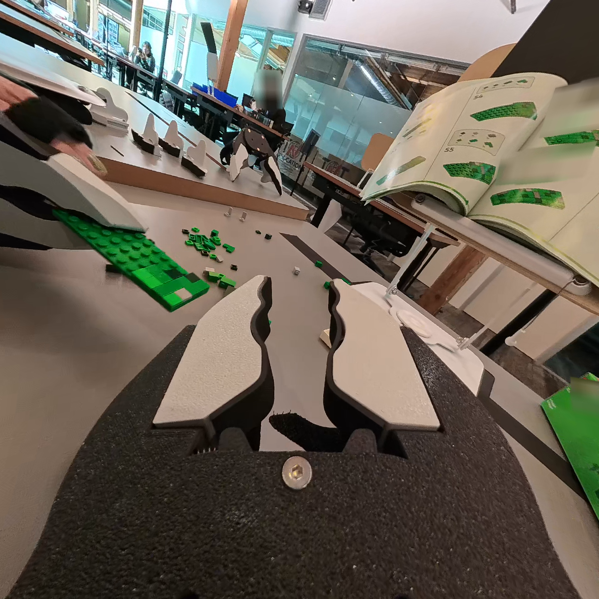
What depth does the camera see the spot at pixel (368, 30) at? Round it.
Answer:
The camera is 148 inches from the spot at pixel (368, 30).
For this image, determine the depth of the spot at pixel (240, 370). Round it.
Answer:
About 3 inches.
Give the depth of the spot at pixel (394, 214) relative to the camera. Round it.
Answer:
62 inches from the camera.
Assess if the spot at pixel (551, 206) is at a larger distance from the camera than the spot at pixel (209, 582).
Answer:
yes
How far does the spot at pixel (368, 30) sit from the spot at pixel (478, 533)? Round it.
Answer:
~220 inches
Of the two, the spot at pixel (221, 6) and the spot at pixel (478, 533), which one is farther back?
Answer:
The spot at pixel (221, 6), I'd say.
